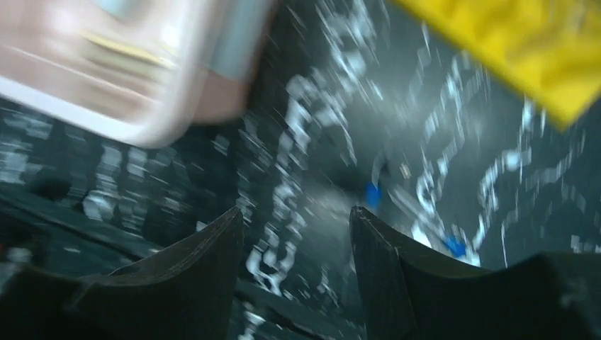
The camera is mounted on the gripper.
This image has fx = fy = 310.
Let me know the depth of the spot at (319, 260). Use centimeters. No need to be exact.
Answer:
approximately 31 centimeters
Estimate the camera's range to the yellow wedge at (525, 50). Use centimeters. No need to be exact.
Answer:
approximately 24 centimeters
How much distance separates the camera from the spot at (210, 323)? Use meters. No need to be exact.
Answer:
approximately 0.09 meters
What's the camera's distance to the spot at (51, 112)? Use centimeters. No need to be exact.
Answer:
approximately 18 centimeters
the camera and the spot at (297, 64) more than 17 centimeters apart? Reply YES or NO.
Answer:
YES
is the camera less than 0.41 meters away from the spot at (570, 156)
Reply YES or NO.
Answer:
YES
